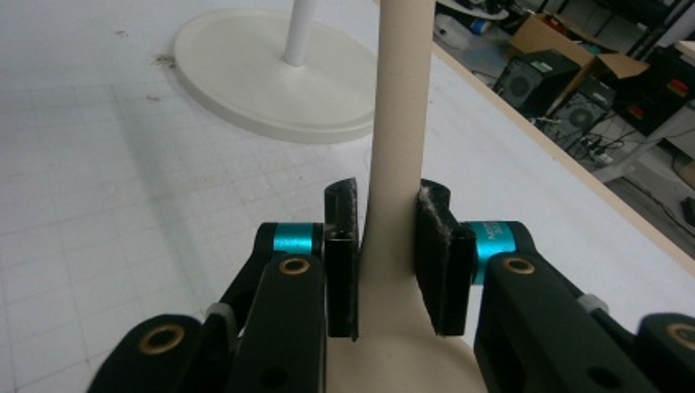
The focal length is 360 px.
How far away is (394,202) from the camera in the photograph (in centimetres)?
9.8

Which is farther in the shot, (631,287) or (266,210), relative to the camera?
(631,287)

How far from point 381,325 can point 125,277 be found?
5.83 inches

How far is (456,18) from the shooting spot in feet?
8.750

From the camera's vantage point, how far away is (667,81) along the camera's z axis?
214.4 cm

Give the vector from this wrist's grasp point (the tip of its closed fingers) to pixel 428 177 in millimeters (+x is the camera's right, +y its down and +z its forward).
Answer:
(60, -25, 189)

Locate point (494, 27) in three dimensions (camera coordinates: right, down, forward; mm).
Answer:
(1201, -1386, 2873)

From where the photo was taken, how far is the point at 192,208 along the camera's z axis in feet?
0.709

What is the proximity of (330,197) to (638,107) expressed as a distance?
2.940m

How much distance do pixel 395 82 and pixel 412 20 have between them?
1.6 centimetres

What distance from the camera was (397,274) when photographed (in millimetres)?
97

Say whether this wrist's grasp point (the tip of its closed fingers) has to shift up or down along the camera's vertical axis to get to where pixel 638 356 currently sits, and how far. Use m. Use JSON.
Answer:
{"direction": "down", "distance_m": 0.017}

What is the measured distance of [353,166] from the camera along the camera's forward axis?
0.284m

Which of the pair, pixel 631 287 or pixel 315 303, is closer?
pixel 315 303

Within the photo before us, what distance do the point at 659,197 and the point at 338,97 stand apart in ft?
6.969

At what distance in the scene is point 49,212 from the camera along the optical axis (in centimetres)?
19.0

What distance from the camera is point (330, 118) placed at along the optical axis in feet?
0.975

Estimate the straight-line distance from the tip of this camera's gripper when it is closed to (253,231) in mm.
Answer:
125

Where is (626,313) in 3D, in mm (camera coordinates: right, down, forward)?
(209, 87, 263)

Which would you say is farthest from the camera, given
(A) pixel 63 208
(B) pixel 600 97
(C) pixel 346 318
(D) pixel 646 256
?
(B) pixel 600 97

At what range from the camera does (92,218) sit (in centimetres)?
19.4

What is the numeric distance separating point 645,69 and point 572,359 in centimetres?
292.4

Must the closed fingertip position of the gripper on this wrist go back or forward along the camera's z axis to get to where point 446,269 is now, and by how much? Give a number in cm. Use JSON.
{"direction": "back", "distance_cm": 3.4}

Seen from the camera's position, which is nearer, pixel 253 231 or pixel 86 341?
pixel 86 341

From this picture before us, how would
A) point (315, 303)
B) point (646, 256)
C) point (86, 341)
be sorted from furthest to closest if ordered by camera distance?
point (646, 256)
point (86, 341)
point (315, 303)

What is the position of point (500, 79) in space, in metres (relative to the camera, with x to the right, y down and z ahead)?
(0.678, -0.519, 1.557)

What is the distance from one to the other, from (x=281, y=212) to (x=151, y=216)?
76 mm
